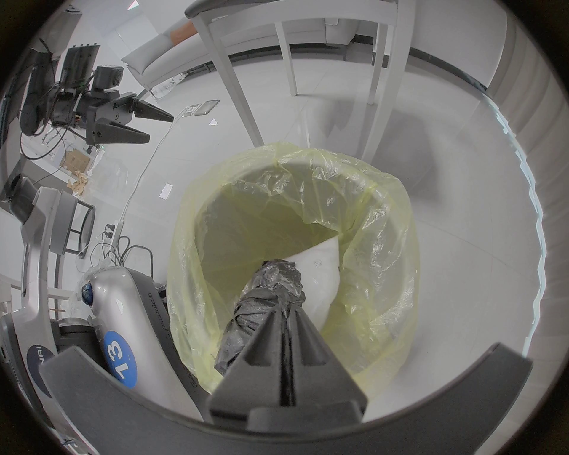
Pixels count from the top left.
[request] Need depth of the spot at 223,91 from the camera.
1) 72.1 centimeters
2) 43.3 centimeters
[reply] 1
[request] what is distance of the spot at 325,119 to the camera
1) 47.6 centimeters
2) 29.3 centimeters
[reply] 1
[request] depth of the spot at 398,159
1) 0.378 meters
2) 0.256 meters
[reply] 1
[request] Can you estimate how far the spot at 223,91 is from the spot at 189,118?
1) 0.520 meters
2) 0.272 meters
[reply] 2
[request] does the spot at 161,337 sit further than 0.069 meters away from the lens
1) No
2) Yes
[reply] 2
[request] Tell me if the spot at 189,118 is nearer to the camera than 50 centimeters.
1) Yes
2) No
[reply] 2
